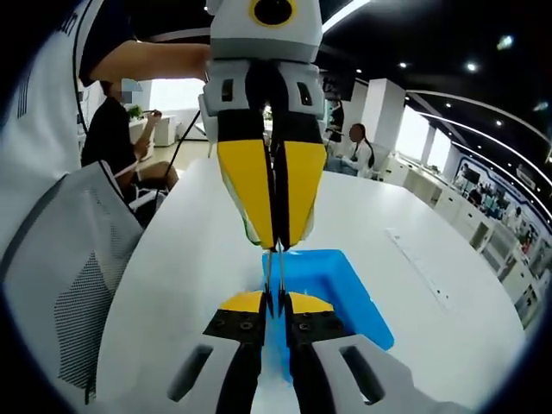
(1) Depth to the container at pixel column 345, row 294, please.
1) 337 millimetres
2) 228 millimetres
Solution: 2)
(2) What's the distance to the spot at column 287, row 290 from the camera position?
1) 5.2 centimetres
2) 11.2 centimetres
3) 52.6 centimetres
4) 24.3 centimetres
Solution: 4)
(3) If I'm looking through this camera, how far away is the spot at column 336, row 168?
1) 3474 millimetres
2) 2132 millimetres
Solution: 2)
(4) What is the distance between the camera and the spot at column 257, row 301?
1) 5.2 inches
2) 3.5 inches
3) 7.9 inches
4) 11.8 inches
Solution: 2)
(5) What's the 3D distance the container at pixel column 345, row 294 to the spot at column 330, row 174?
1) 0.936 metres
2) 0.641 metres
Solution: 2)
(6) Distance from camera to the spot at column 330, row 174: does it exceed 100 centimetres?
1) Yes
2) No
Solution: 2)
